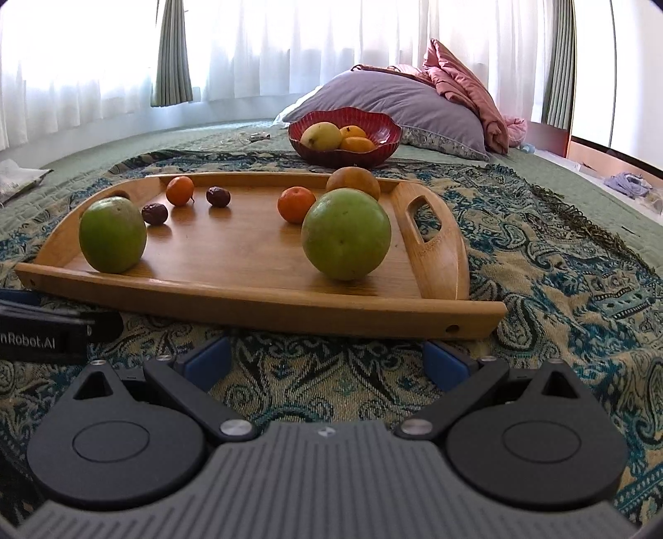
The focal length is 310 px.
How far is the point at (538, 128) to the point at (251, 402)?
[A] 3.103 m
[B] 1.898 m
[B] 1.898 m
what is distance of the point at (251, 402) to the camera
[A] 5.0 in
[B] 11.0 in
[A] 5.0 in
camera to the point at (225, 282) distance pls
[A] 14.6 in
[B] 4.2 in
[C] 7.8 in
[C] 7.8 in
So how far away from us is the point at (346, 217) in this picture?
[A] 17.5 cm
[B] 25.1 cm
[A] 17.5 cm
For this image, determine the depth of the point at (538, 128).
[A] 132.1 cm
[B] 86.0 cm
[A] 132.1 cm
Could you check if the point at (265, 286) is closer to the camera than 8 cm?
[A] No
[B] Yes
[A] No
